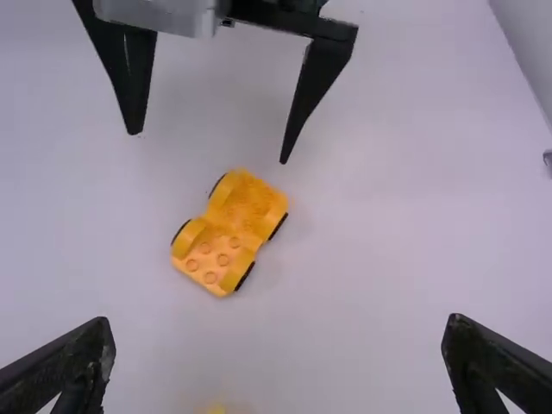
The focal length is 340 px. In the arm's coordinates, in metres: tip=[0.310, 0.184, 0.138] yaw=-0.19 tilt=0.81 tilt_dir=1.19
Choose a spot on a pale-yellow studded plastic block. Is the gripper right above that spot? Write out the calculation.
Pale-yellow studded plastic block: at (217, 245)
Where the gripper would land: (236, 331)
Gap right in the image: about -0.017 m
Gap up in the image: about 0.061 m
Image right, in the arm's axes = (cos(yaw), sin(yaw)) = (cos(-0.19), sin(-0.19)) = (0.982, -0.189)
Image up, in the arm's axes = (-sin(yaw), cos(yaw)) = (0.189, 0.982)
Move = gap right * image right + gap up * image up = -0.017 * (0.982, -0.189) + 0.061 * (0.189, 0.982) = (-0.005, 0.063) m
Goal = tip + move = (0.310, 0.184) + (-0.005, 0.063) = (0.305, 0.247) m
Distance to move = sqrt((-0.005)^2 + 0.063^2) = 0.063 m
Lined up (within 0.02 m)? 0.063 >= 0.02, so no
